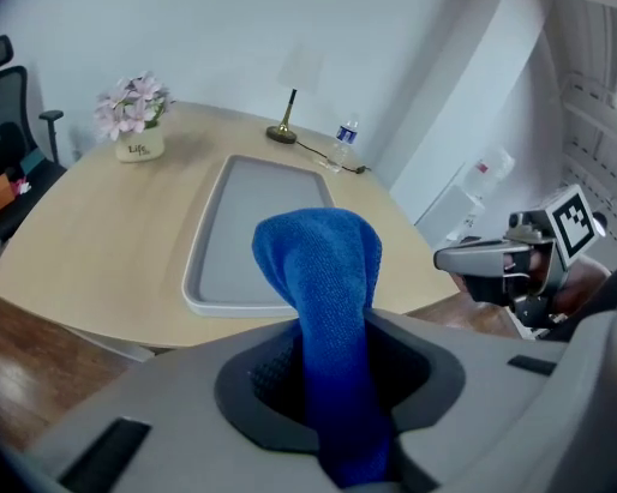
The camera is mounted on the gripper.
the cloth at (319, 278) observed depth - 3.7 inches
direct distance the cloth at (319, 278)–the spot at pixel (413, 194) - 53.7 inches
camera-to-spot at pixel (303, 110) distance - 32.1 inches
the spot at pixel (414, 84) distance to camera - 28.0 inches
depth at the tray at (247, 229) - 12.1 inches
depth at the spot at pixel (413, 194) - 45.5 inches
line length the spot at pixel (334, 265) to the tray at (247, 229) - 9.6 inches
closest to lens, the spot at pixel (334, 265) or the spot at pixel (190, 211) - the spot at pixel (334, 265)
